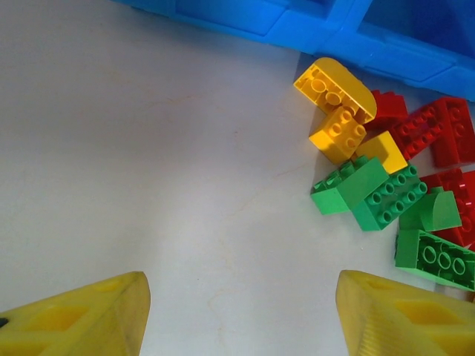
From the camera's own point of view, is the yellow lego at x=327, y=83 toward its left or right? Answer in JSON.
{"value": "right"}
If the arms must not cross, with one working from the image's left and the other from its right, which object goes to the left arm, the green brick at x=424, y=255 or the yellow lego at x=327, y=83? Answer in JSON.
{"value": "the yellow lego"}
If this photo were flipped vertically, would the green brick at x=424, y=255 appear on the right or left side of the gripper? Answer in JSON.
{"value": "right"}
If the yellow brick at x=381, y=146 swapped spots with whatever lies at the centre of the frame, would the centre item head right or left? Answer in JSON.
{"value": "right"}
